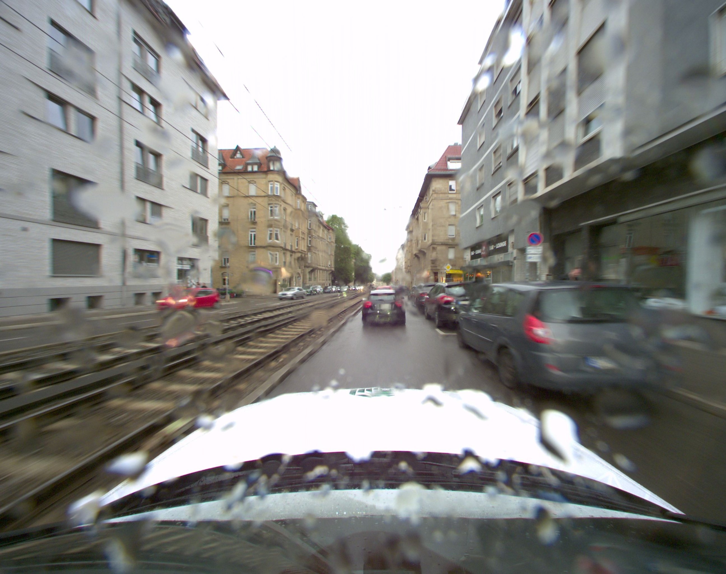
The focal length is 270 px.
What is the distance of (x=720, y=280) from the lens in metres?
6.34

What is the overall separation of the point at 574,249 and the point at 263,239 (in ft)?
127

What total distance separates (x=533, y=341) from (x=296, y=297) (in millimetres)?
28919

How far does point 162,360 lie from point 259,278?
37.5 meters

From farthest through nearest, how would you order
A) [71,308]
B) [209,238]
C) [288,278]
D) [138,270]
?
[288,278], [209,238], [138,270], [71,308]

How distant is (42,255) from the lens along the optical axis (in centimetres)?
1280

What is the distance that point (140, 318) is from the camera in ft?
43.3

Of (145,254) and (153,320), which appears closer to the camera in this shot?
(153,320)

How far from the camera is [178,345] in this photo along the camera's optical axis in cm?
722

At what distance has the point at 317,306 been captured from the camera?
69.7 feet

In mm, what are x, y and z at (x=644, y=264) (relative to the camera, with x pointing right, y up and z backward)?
(8873, 656, -8725)

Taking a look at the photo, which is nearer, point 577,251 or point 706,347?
point 706,347

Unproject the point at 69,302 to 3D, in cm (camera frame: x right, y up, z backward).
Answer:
(-1543, -87, -1401)

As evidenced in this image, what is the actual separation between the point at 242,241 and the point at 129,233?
2413 cm

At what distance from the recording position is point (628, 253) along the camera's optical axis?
7.98 m

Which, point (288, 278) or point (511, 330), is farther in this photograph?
point (288, 278)

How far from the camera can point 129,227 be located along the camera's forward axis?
17149 mm

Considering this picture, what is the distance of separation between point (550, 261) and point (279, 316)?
12.7 m

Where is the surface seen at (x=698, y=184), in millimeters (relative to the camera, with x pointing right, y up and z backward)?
(7259, 2192, -5967)

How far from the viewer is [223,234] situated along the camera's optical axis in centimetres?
4185

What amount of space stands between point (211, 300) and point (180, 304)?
1.87m

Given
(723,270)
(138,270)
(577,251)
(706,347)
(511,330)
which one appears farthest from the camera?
(138,270)

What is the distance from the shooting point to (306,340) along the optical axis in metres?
8.20
